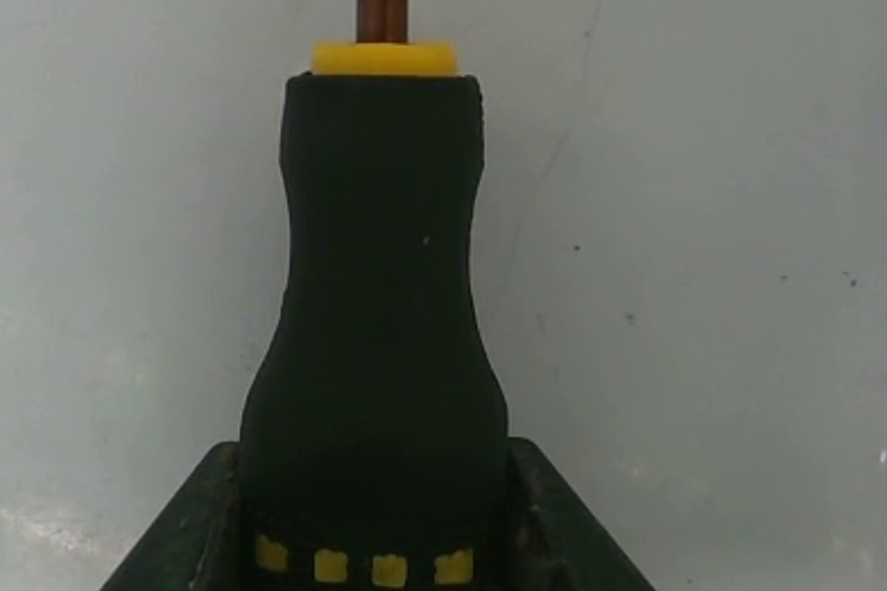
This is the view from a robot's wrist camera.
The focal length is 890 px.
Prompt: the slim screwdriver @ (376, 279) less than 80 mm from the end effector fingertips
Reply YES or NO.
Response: YES.

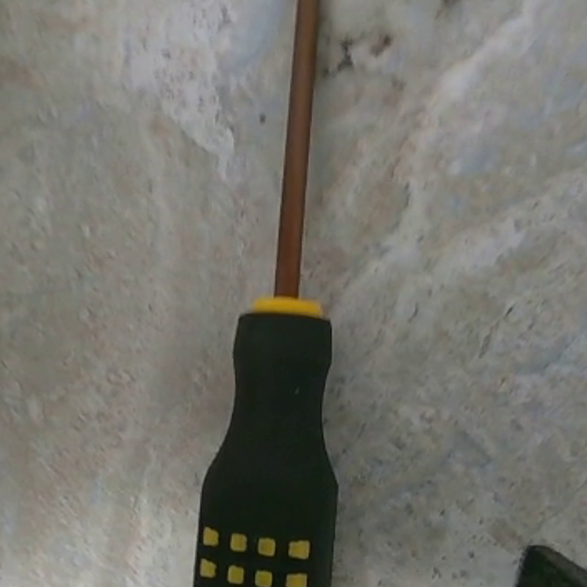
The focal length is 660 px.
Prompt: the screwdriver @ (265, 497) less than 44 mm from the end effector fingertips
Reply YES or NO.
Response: YES.

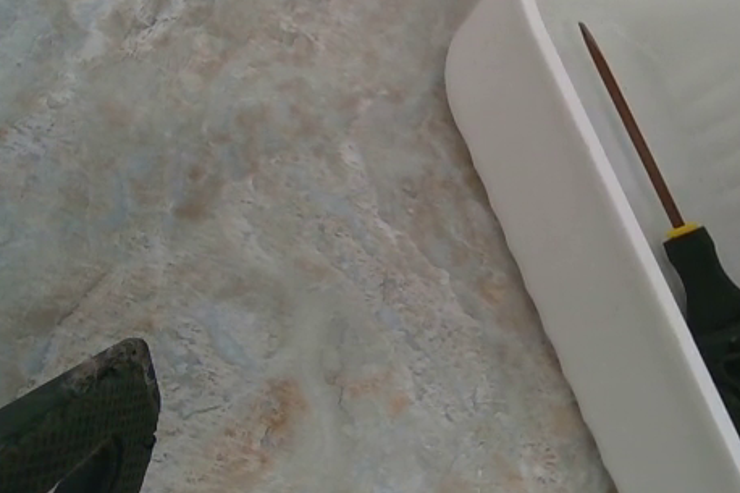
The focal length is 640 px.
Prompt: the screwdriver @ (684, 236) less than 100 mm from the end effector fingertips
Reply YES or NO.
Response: NO.

